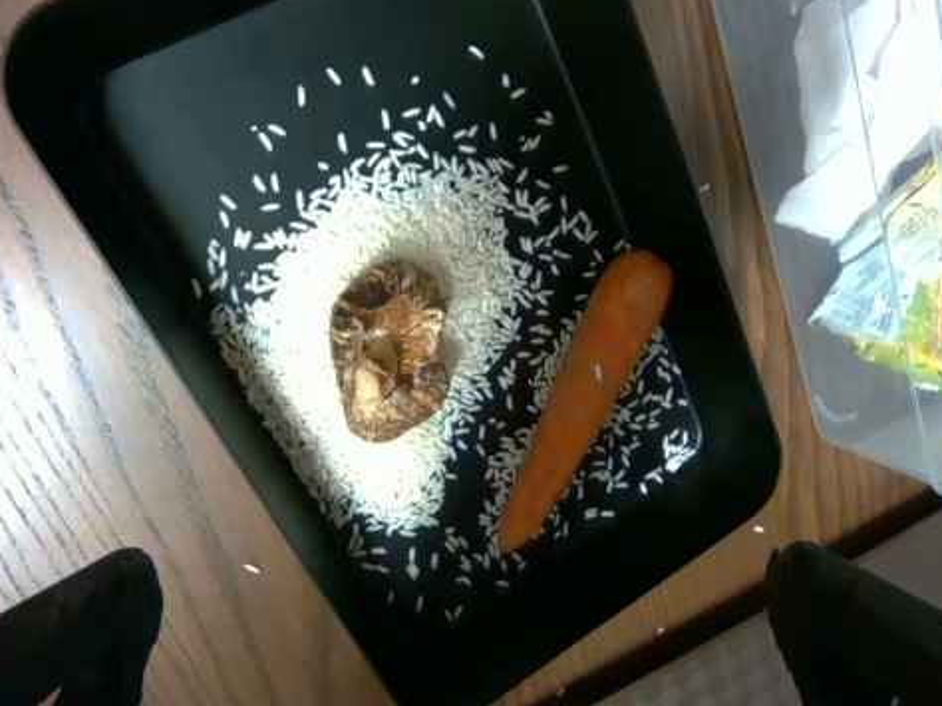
The carrot — how long is it?
A. 14 centimetres
B. 20 centimetres
C. 9 centimetres
D. 29 centimetres
-> A.
camera to the black tray distance pls
A. 89 centimetres
B. 25 centimetres
C. 13 centimetres
D. 47 centimetres
-> B.
Would a ruler show the carrot as wider than 5 centimetres?
A. Yes
B. No
-> B.
What's the depth to the carrot?
A. 8 centimetres
B. 25 centimetres
C. 14 centimetres
-> B.
